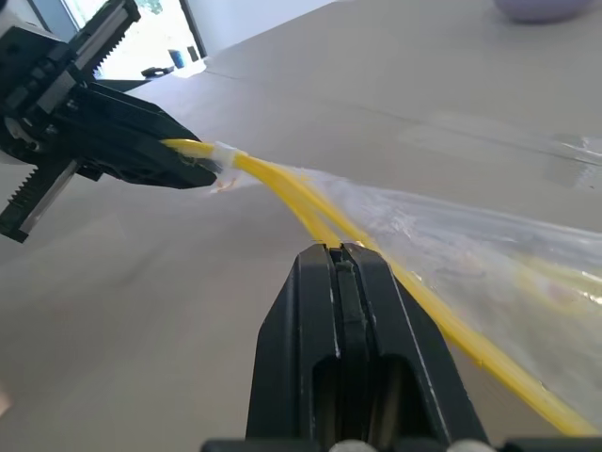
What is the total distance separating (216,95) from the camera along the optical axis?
469mm

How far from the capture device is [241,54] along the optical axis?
60.9 cm

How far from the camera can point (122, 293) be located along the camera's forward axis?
8.07 inches

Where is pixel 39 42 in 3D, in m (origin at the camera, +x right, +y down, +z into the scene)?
(-0.110, -0.079, 0.157)

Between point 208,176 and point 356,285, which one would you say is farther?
point 208,176

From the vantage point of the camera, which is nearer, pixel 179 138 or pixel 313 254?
pixel 313 254

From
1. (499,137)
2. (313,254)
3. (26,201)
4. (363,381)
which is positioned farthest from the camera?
(499,137)

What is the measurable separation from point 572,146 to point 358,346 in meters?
0.253

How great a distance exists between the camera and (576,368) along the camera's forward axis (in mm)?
125

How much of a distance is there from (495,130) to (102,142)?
258 mm

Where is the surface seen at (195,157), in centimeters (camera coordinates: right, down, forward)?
(-4.8, -3.3, 17.6)

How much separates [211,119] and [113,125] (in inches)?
9.75

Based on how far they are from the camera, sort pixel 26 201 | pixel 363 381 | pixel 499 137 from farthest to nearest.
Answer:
pixel 499 137 → pixel 26 201 → pixel 363 381

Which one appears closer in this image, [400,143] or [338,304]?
[338,304]

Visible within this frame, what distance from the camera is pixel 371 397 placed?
0.206ft

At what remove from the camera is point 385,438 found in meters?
0.062

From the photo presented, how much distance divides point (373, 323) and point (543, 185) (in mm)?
202

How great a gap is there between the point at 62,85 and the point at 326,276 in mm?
160

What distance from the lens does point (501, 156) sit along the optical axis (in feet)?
0.799

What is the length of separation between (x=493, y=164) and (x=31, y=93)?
25.6 cm

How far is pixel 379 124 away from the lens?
317 mm

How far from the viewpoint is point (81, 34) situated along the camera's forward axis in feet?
0.534

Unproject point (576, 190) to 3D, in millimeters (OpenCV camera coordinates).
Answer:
(156, -20, 203)
